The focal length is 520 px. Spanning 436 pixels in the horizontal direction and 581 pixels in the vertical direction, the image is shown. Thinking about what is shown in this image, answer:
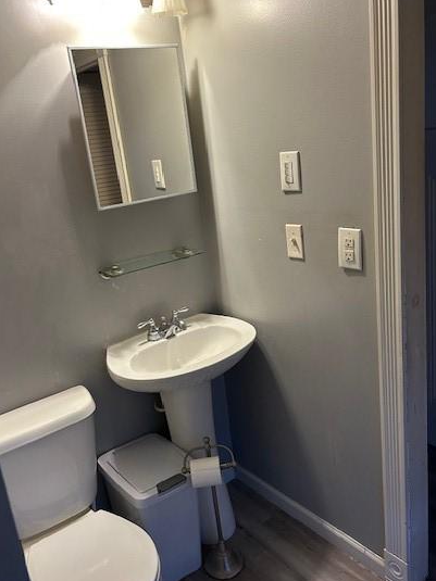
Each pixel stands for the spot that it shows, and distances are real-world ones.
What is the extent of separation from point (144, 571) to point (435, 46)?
6.78 ft

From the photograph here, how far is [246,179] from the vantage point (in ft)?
6.01

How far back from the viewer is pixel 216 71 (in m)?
1.82

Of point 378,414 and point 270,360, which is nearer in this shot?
point 378,414

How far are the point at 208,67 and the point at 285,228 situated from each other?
655mm

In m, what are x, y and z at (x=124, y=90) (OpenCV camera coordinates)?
(-0.33, -0.71, 1.82)

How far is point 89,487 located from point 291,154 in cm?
129

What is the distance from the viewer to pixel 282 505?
213 cm

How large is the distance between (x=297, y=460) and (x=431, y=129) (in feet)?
4.57

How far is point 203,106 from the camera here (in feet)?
6.34

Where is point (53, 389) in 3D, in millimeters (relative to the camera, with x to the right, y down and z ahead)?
(-585, 353, 1828)

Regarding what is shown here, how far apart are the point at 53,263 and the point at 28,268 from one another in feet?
0.28

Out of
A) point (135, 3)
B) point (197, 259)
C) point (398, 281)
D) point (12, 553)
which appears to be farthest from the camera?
point (197, 259)

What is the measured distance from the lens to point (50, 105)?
1684mm

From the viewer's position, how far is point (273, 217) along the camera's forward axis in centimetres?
177

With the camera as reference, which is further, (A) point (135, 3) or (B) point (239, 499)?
(B) point (239, 499)

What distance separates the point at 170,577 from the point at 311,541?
55cm

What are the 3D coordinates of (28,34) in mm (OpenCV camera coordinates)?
(-593, -803, 1608)

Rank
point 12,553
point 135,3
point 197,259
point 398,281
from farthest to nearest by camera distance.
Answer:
point 197,259 > point 135,3 > point 398,281 > point 12,553

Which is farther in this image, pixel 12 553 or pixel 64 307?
pixel 64 307

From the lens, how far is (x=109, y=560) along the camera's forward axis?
1472 millimetres

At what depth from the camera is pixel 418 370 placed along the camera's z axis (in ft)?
4.94

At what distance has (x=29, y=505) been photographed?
5.30 feet
